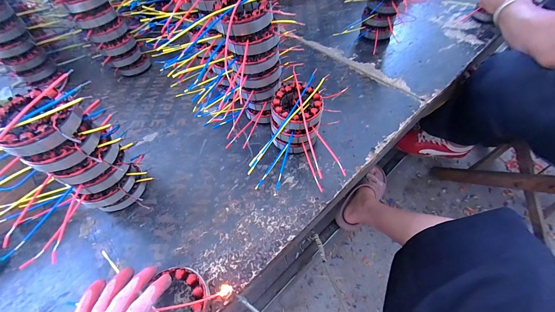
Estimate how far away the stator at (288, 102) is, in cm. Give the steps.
Opposite edges: (271, 106), (323, 106)
True size: about 8.9 cm
Size in the image = 323 - 271 = 52 px
Focal length: about 250 px
Distance = focal length * true size / size in the image = 250 * 8.9 / 52 = 42.8 cm
